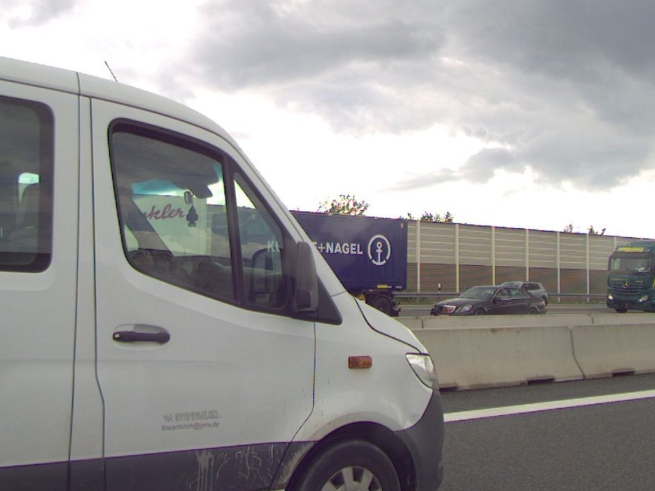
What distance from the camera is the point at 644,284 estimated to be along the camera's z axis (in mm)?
38735

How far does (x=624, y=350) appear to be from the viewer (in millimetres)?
11892

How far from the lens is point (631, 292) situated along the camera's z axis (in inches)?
1543

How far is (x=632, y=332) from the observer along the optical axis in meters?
12.2

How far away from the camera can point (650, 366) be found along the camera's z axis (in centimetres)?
1201

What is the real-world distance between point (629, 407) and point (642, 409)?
142mm

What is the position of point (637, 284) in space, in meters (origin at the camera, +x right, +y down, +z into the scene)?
(16.24, 2.09, 38.73)

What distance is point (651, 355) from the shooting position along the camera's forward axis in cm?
1226

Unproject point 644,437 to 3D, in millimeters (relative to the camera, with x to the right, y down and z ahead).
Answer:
(2895, 1728, 6723)

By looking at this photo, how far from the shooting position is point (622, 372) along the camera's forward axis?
11341 mm

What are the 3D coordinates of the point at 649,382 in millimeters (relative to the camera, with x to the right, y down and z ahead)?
(4461, 1871, 10208)

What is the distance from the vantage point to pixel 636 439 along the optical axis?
6626 mm

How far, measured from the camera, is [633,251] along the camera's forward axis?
39.4 metres
